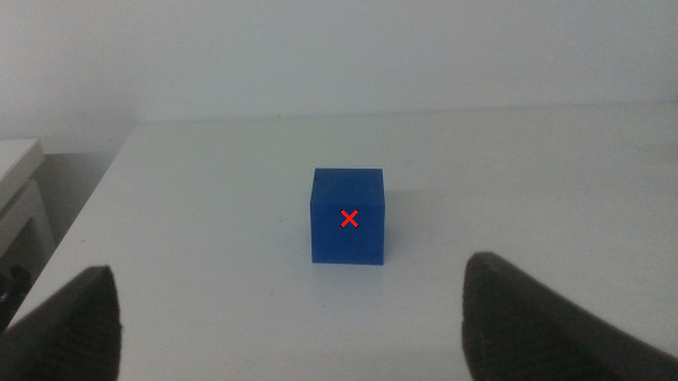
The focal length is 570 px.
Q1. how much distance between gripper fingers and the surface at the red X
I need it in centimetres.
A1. 27.4

